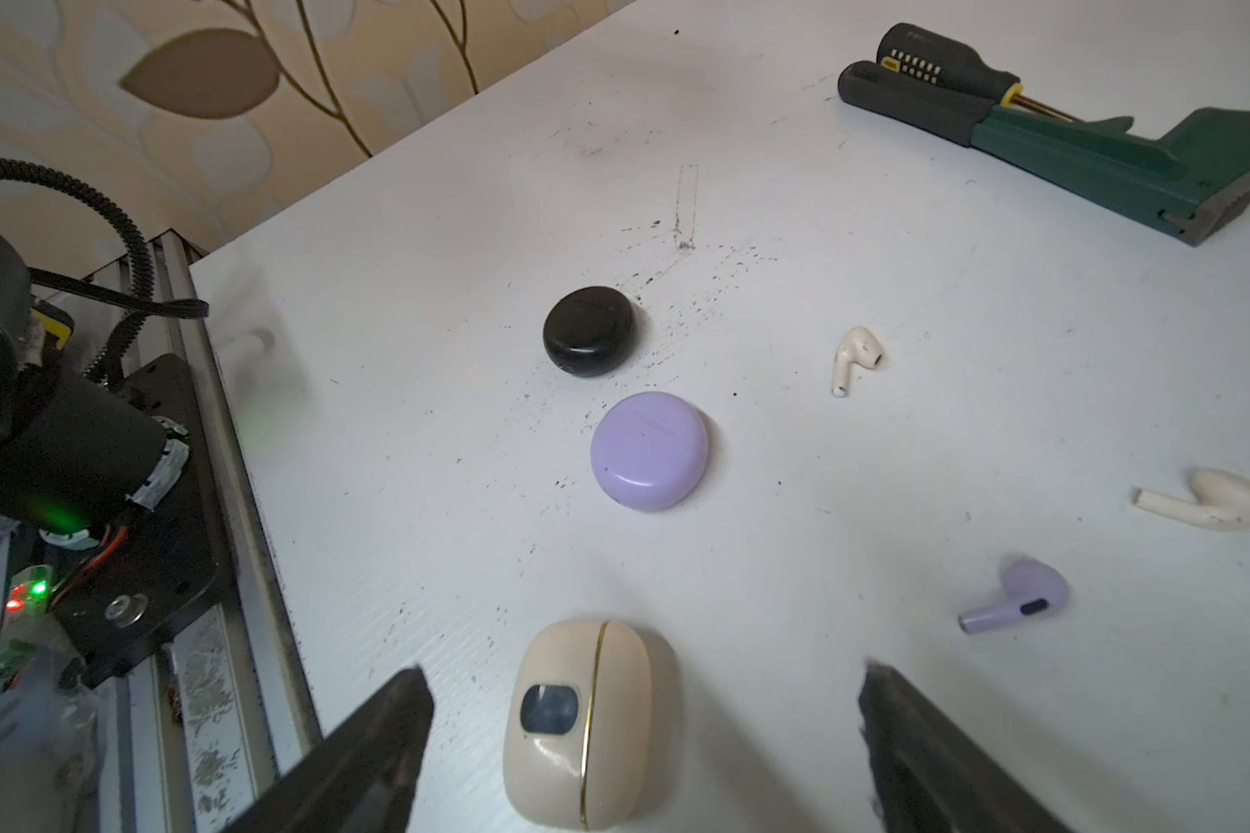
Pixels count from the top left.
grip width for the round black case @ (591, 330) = 0.048 m
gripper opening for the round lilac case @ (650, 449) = 0.049 m
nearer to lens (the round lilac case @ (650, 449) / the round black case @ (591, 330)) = the round lilac case
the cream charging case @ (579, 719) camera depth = 0.141 m
